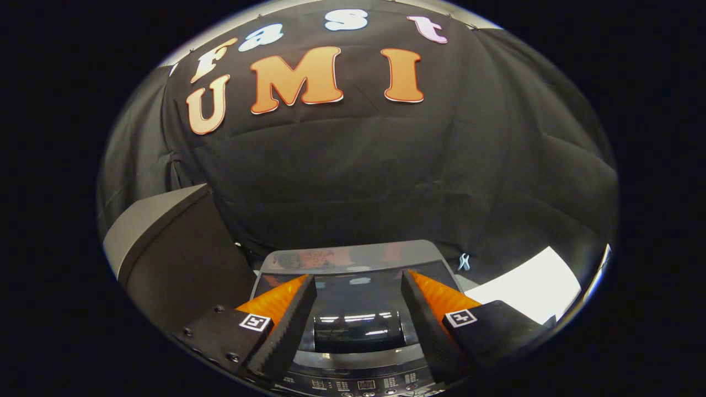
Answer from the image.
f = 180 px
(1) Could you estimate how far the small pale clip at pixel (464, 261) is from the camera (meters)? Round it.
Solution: 1.09 m or so.
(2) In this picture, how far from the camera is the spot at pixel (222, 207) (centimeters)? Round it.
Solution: Maybe 86 cm.
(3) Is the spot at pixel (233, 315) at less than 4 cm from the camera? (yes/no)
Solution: No
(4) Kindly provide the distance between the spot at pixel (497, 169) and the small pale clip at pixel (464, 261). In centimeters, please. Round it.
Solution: Around 78 cm.
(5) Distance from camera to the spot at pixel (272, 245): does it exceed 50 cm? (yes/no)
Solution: Yes
